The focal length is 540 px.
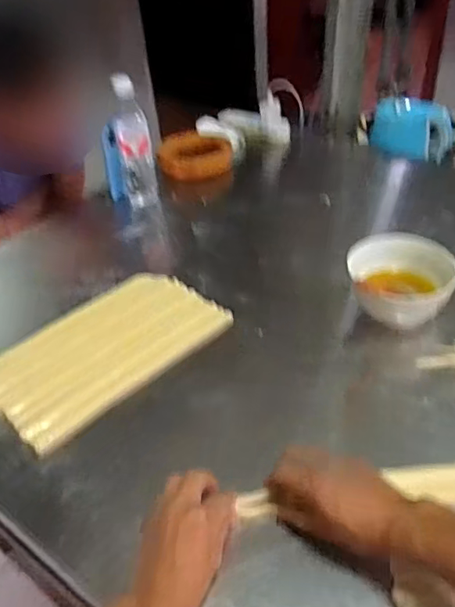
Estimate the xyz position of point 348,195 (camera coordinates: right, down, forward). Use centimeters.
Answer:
(32.6, -29.0, 144.5)

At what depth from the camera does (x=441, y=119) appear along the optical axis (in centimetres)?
133.4

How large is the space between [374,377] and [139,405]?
0.31m

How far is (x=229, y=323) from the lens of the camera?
80.9 centimetres

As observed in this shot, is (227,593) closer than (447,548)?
No

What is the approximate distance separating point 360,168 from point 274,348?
0.82 m

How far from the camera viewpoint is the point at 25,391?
0.73 meters

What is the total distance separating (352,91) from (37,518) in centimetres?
120.1

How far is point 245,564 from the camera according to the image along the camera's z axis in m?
0.53

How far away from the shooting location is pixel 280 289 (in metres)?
0.93

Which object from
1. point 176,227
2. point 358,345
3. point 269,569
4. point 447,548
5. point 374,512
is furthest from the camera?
point 176,227

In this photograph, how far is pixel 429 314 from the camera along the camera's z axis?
0.75m

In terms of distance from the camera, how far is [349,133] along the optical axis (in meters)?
1.41

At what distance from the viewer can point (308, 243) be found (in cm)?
102.7

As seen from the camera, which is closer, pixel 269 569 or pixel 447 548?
pixel 447 548

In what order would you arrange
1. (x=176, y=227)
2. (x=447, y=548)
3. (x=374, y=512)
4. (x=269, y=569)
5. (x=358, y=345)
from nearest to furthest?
(x=447, y=548)
(x=374, y=512)
(x=269, y=569)
(x=358, y=345)
(x=176, y=227)

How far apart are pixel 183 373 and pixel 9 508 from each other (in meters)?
0.26

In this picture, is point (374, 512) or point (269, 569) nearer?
point (374, 512)

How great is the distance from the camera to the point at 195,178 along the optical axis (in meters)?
1.18

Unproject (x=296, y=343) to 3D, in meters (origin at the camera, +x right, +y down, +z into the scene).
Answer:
(0.101, 0.059, 0.781)

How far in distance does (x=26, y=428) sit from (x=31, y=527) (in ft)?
0.42

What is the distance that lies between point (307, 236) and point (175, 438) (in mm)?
519

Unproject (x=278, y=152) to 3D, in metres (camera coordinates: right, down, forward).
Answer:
(0.129, -0.376, 1.353)
